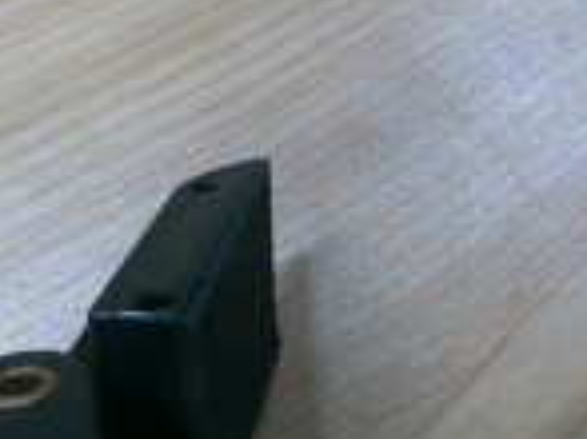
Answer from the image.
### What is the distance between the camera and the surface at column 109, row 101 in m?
Roughly 0.126 metres

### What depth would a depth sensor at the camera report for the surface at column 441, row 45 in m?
Roughly 0.124 metres

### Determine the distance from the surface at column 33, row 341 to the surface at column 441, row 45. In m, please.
Roughly 0.068 metres

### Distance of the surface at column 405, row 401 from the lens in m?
Roughly 0.105 metres

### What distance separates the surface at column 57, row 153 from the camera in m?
Roughly 0.123 metres

